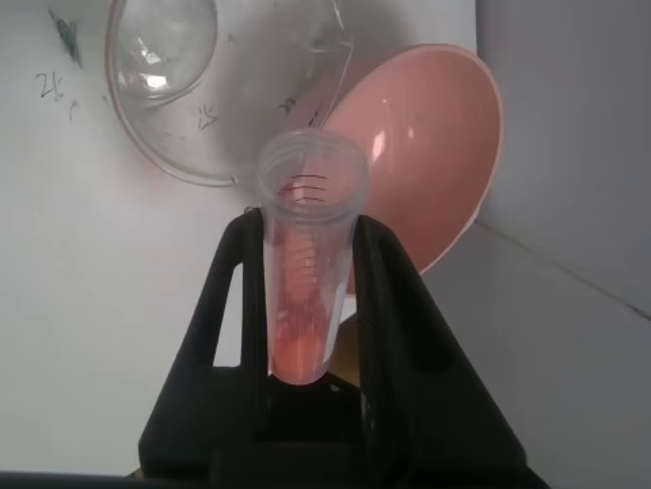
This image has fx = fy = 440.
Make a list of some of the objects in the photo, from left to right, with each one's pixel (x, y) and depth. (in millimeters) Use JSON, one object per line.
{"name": "clear glass bowl", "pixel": [200, 87], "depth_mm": 239}
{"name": "pink bowl", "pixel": [427, 121], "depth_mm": 283}

